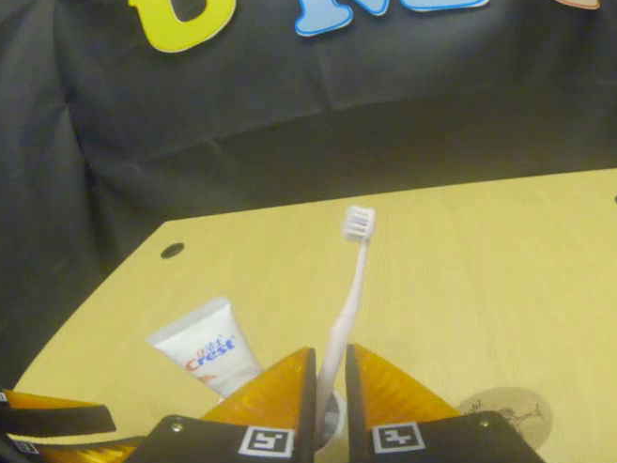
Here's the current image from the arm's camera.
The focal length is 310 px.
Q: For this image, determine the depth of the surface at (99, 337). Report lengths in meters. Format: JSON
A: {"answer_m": 0.354}
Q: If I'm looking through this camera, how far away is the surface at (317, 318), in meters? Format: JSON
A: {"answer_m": 0.305}
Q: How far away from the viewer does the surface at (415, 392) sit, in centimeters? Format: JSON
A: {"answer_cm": 9.4}
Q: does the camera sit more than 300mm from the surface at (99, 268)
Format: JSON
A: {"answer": true}
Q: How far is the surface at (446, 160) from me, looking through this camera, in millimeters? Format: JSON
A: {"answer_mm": 503}
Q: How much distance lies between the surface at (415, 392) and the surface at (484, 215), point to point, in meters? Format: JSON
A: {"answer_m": 0.387}
